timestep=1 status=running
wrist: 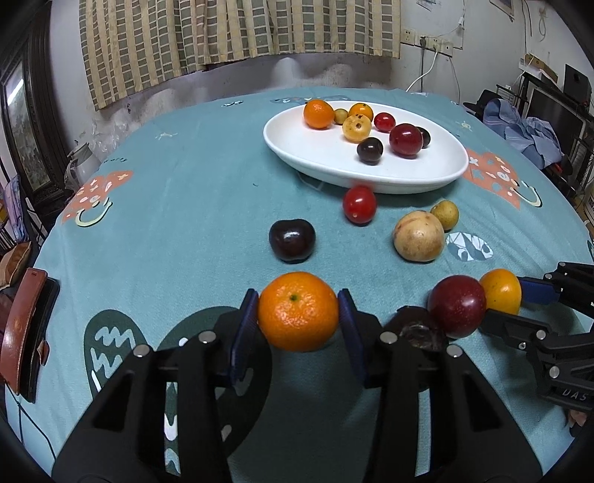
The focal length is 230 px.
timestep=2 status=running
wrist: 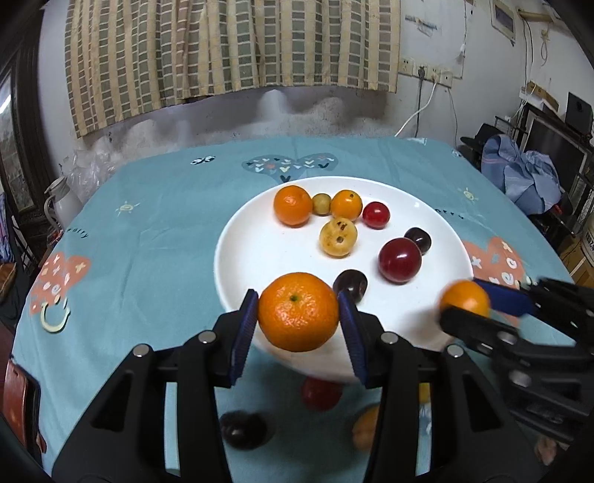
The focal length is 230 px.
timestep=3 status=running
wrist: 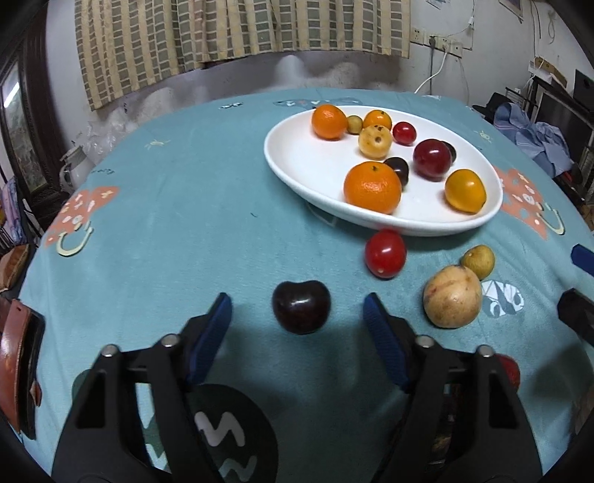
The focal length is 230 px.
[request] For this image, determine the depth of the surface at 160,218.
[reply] The range from the camera to the surface at 160,218 is 19 cm.
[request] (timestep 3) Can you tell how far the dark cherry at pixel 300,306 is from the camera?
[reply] The distance between the lens and the dark cherry at pixel 300,306 is 11 cm.
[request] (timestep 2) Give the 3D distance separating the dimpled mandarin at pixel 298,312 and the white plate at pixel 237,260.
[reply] The 3D distance between the dimpled mandarin at pixel 298,312 and the white plate at pixel 237,260 comes to 13 cm.
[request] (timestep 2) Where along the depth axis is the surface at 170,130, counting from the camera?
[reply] Along the camera's viewing axis, the surface at 170,130 is 82 cm out.
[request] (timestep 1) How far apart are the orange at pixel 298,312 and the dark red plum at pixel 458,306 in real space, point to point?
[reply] The vector from the orange at pixel 298,312 to the dark red plum at pixel 458,306 has a length of 9 cm.
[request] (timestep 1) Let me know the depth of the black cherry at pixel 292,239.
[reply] From the lens, the black cherry at pixel 292,239 is about 15 cm away.
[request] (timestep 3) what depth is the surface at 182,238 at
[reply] Relative to the camera, the surface at 182,238 sits at a depth of 17 cm.
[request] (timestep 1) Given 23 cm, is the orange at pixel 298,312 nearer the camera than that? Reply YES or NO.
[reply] YES
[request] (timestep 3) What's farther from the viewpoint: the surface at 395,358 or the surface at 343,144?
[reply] Measured from the camera, the farther of the surface at 395,358 and the surface at 343,144 is the surface at 343,144.
